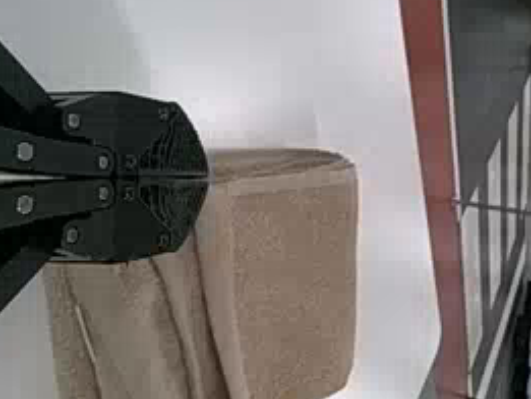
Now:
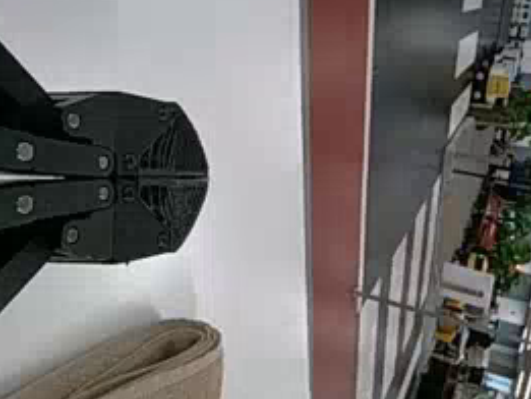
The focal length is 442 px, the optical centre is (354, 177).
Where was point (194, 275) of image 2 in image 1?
[300, 87]
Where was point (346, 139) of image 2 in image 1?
[426, 43]
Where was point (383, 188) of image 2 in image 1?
[470, 93]
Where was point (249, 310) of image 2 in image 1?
[361, 143]
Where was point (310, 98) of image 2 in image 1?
hidden
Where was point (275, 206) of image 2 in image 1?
[373, 26]
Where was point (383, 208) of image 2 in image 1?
[472, 115]
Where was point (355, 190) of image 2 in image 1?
[440, 97]
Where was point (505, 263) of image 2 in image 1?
out of view
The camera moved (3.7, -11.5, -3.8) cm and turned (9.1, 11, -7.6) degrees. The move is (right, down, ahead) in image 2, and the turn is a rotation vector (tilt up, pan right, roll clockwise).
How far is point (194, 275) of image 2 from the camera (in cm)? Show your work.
Same point in image 1: (300, 87)
Lens distortion: small
Without the rotation = (300, 87) rotated by (-9.1, -11, 7.6) degrees = (221, 144)
Parallax in y = 144 − 275 = -131 px
Pixels from centre = 144 − 177 = -33 px
Depth = (focal length × move down − pixels from centre × move ahead) / parallax = (442 × (-11.5) − (-33) × (-3.8)) / (-131) = (-5083 − 125.4) / (-131) = -5208.4 / (-131) = 39.8 cm
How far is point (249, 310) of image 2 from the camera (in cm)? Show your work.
Same point in image 1: (361, 143)
Lens distortion: small
Without the rotation = (361, 143) rotated by (-9.1, -11, 7.6) degrees = (275, 209)
Parallax in y = 209 − 310 = -101 px
Pixels from centre = 209 − 177 = 32 px
Depth = (focal length × move down − pixels from centre × move ahead) / parallax = (442 × (-11.5) − 32 × (-3.8)) / (-101) = (-5083 − (-121.6)) / (-101) = -4961.4 / (-101) = 49.1 cm
